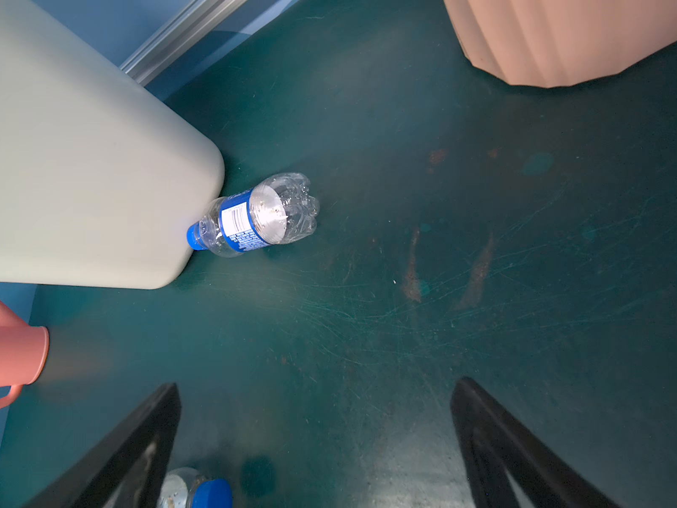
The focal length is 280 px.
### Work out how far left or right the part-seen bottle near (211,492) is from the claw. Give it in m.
Approximately 0.075 metres left.

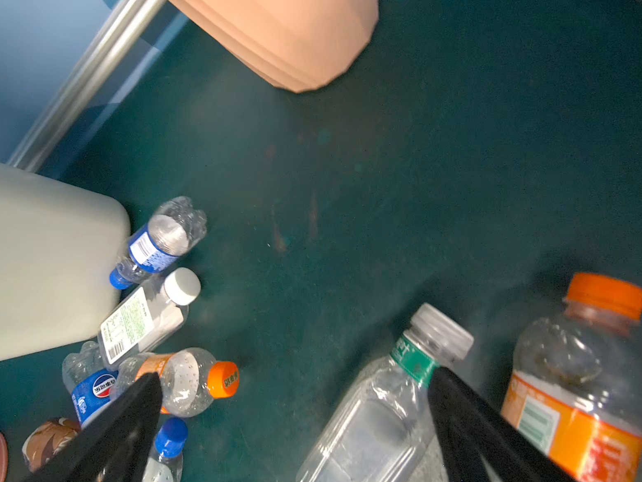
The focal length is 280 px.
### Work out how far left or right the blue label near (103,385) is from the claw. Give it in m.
Approximately 0.227 metres left.

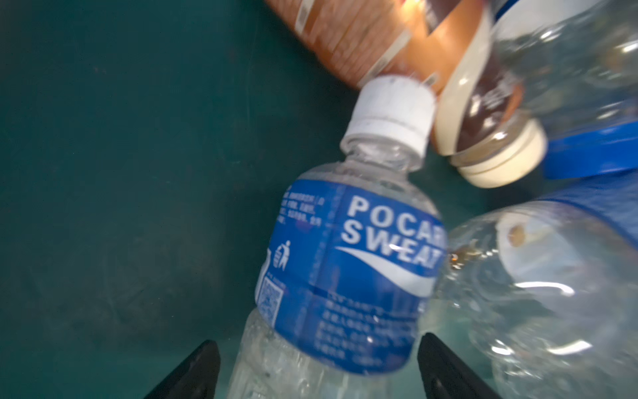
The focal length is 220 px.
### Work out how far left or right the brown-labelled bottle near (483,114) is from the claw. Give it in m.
Approximately 0.067 metres right.

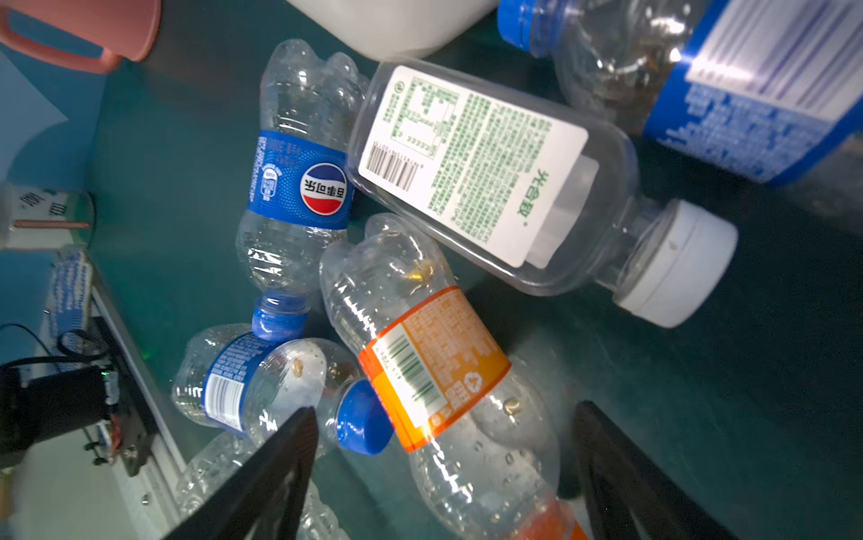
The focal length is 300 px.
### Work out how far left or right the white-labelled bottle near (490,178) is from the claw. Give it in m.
Approximately 0.024 metres right.

